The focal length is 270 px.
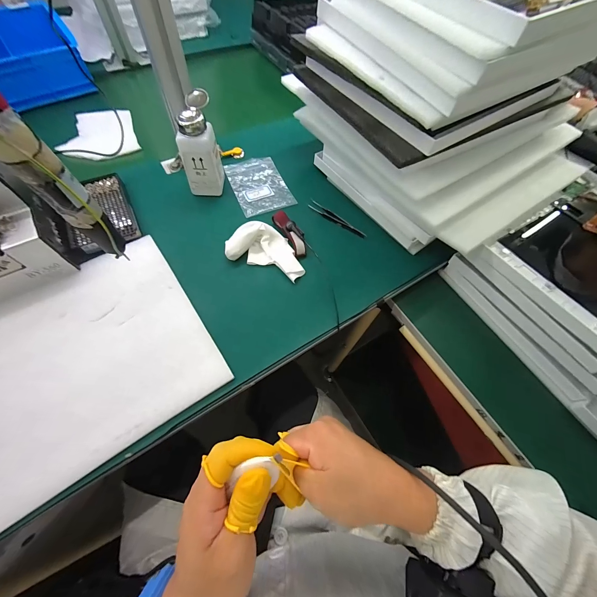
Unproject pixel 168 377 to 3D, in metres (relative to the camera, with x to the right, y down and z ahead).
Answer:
(-0.157, 0.096, 0.325)

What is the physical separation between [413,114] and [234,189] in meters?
0.307

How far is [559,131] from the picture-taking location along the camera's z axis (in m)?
0.445

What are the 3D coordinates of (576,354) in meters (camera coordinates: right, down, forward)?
(0.354, 0.071, 0.341)

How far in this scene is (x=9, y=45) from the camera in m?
0.544

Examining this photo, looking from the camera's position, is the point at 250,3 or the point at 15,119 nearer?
the point at 15,119

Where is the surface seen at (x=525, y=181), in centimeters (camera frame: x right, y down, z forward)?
(35.7, -18.4, 42.2)

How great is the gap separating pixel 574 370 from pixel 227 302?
478mm

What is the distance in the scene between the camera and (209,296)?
39.1cm

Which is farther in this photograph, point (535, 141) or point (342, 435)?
point (535, 141)

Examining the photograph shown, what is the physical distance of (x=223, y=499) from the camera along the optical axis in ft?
0.649

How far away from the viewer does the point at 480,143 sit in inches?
15.47

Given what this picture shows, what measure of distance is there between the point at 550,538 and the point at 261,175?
1.860ft

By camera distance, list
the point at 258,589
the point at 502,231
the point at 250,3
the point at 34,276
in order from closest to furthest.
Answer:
the point at 258,589, the point at 34,276, the point at 502,231, the point at 250,3

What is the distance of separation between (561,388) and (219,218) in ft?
1.878

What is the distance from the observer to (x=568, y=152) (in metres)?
0.549

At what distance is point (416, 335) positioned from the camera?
0.429 meters

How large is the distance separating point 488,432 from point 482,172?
0.379m

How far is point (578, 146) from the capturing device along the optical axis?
0.534m

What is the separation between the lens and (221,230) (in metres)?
0.447

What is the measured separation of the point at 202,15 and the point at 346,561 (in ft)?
3.837

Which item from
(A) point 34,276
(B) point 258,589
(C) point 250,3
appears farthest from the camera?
(C) point 250,3

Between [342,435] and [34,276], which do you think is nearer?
[342,435]
